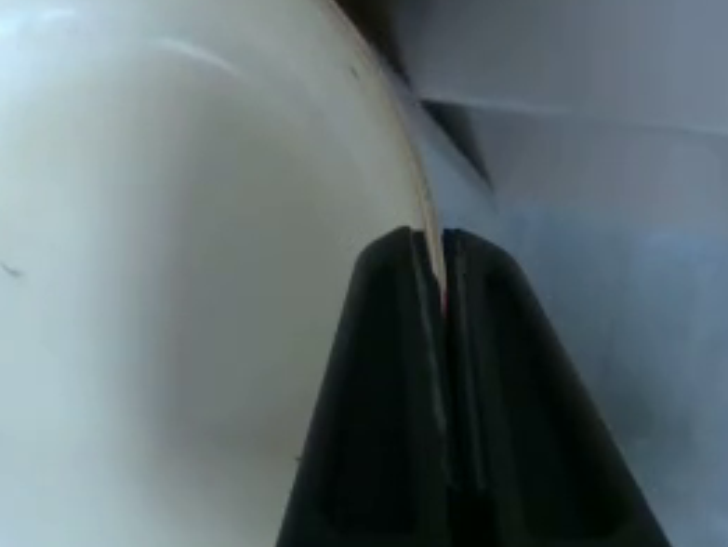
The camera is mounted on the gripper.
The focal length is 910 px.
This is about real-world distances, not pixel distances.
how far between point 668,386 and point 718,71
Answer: approx. 51.1 cm
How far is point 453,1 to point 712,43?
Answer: approx. 16.2 cm
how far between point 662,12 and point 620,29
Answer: approx. 2.5 cm
